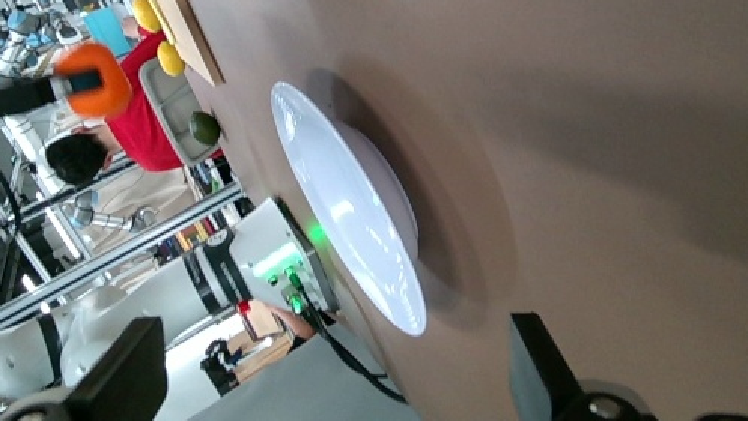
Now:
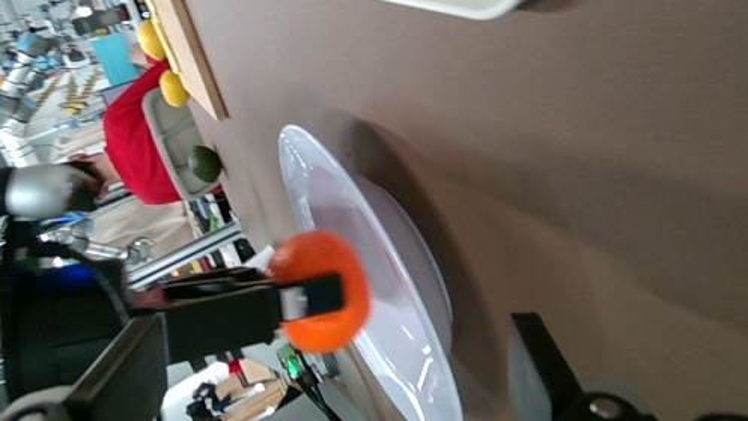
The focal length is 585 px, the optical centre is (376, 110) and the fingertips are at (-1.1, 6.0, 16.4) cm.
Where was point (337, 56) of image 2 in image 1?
[313, 24]
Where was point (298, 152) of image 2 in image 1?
[288, 106]
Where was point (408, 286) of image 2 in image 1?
[382, 211]
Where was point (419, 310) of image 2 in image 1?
[391, 229]
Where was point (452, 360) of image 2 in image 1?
[416, 262]
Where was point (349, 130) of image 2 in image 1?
[328, 83]
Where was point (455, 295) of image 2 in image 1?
[418, 212]
